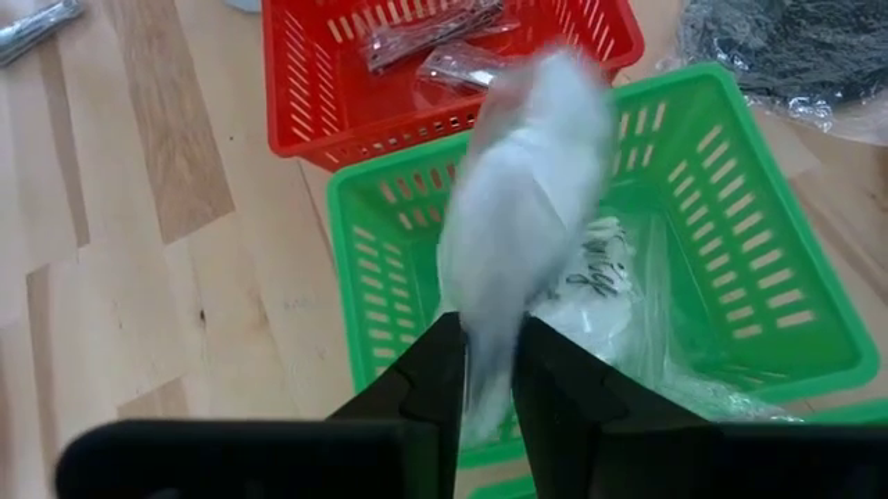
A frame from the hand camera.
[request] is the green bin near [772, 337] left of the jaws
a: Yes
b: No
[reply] b
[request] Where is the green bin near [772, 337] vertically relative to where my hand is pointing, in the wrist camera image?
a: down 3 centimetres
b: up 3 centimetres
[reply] a
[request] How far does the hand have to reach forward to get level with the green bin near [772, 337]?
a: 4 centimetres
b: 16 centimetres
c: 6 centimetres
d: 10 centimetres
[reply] a
